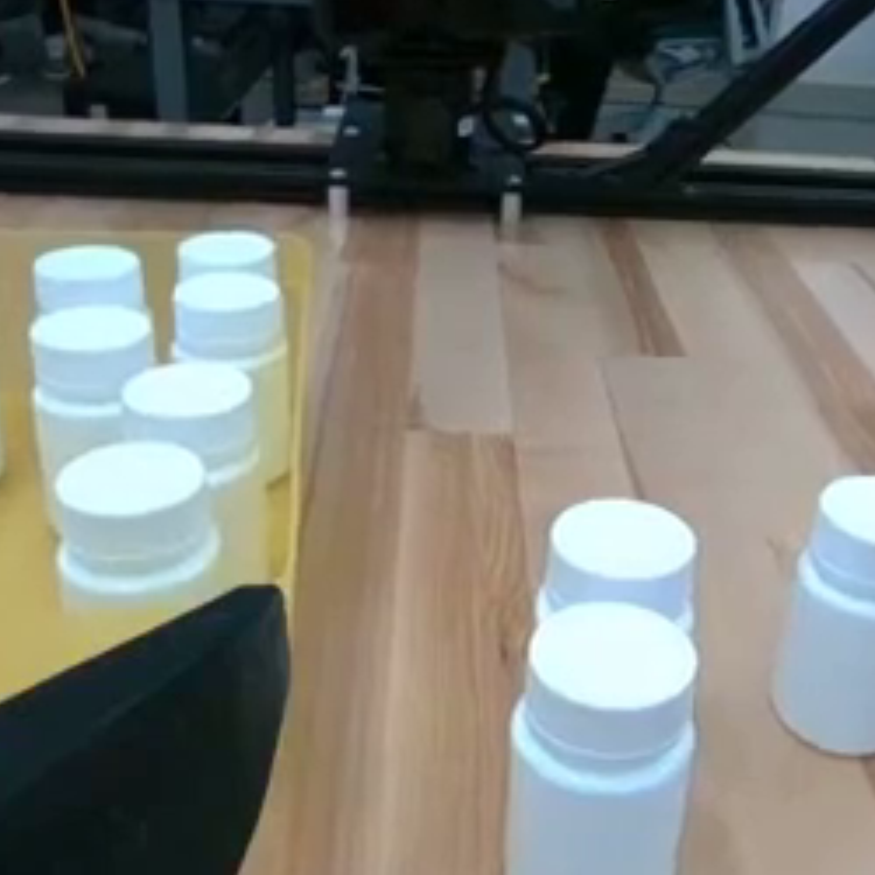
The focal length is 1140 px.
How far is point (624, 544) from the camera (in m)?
0.273
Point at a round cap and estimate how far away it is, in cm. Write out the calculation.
Location: (614, 652)
Edge pixels: (531, 673), (691, 688)
Apparent size = √((691 − 531)² + (688 − 673)²) = 161 px
Physical size ≈ 3.3 cm
Depth = focal length × physical size ÷ apparent size = 1140 × 3.3 ÷ 161 = 23.4 cm
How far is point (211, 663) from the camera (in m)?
0.090
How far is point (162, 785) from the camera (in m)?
0.083
